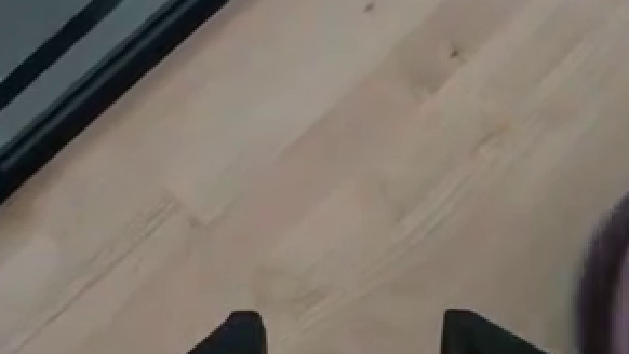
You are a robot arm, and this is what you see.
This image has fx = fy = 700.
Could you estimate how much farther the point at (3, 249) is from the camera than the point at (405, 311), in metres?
~0.084 metres
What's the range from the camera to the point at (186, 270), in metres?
~0.411 metres
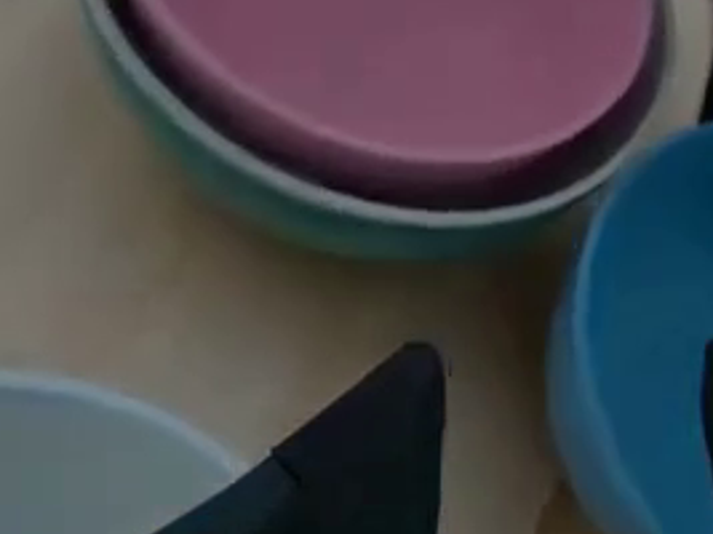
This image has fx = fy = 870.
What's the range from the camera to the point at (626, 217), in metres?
~0.239 metres
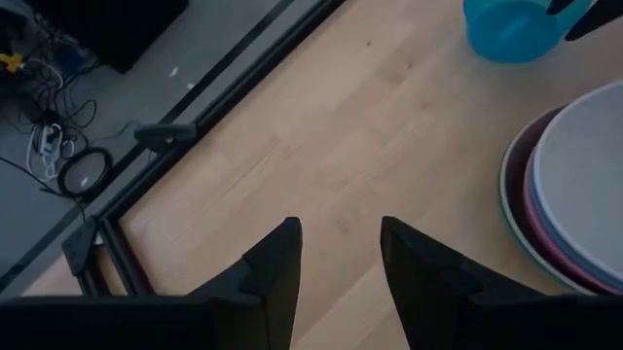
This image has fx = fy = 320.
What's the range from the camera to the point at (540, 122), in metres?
~0.257 metres
